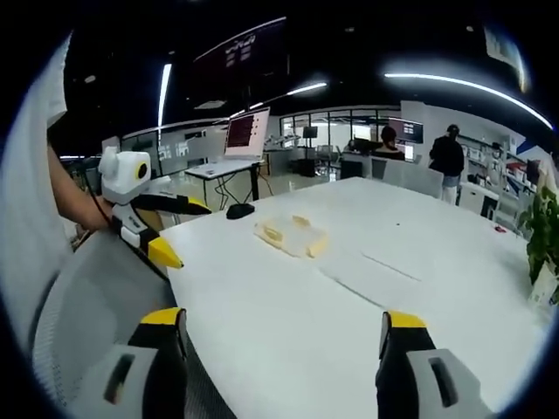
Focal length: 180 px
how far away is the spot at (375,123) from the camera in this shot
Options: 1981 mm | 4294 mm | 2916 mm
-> 4294 mm
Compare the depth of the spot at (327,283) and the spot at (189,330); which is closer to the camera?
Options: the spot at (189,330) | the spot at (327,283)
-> the spot at (189,330)
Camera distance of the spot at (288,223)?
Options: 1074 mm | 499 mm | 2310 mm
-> 499 mm
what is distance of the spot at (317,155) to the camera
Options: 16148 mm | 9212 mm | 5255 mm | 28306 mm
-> 5255 mm
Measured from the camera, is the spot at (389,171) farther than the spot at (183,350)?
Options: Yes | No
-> Yes
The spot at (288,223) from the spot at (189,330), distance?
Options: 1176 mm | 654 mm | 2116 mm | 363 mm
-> 363 mm
